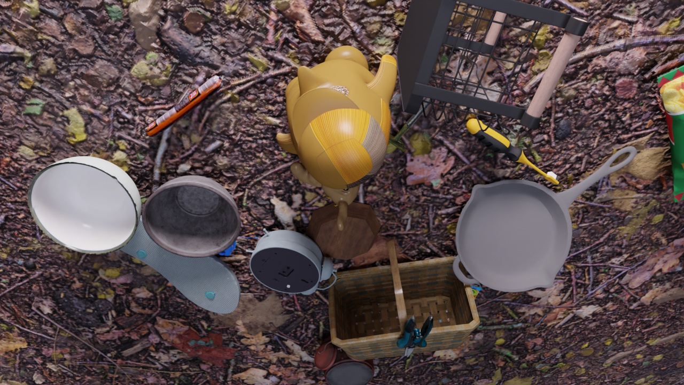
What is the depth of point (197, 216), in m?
0.734
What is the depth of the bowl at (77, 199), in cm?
73.2
